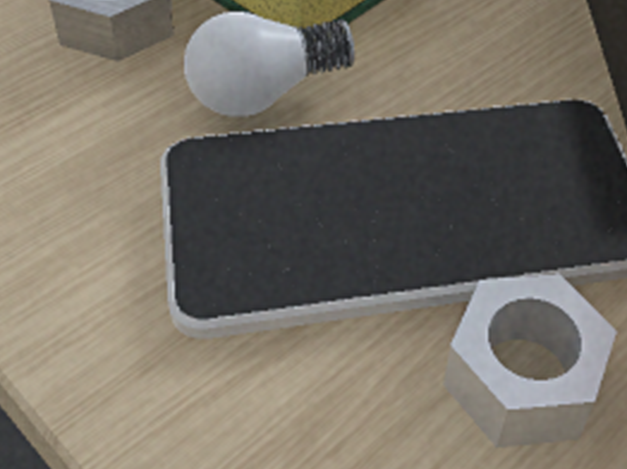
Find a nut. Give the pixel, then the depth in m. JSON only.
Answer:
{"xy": [539, 324], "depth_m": 0.274}

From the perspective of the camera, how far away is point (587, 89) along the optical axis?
344 mm

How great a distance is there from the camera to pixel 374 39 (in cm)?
35.9

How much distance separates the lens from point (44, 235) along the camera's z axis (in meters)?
0.305

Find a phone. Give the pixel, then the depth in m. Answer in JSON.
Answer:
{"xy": [396, 214], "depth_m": 0.299}

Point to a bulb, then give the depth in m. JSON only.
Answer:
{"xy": [259, 61], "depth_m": 0.311}

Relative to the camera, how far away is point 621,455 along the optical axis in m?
0.260
